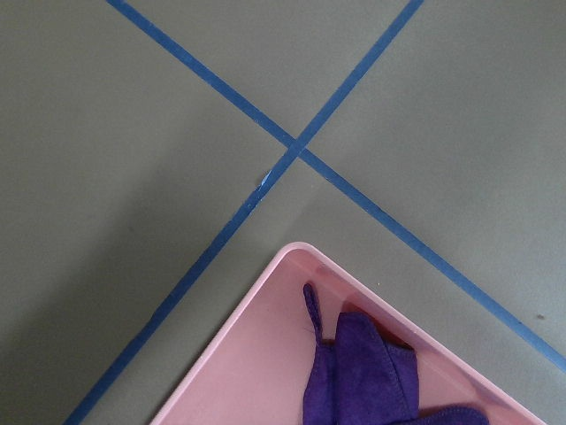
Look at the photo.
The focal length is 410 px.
Query: Checking: how far is the spot at (495, 228) from my camera right now? Answer in cm. Roughly is fine. Just the number.
Result: 36
Query: Tell me the distance from the viewpoint to the spot at (541, 336). Answer in cm. Roughly is fine. Just the number.
Result: 36
Query: the spot at (536, 15) vs the spot at (212, 374), which is further away
Result: spot at (536, 15)
Query: Guess how far the spot at (38, 163) is from the lens. Answer in cm. Roughly is fine. Just the number.
Result: 33
Query: Tell me the distance from the viewpoint to the spot at (354, 282). Answer in cm. Roughly is fine. Just the number.
Result: 34
Query: Work out how far the spot at (117, 119) is from the camera's viewpoint. Answer in cm. Roughly is fine. Just the number.
Result: 34
Query: Not the pixel distance, the real one: how far is the spot at (354, 282) from the spot at (212, 374)? Answer in cm. Roughly is fine. Just the number.
Result: 14
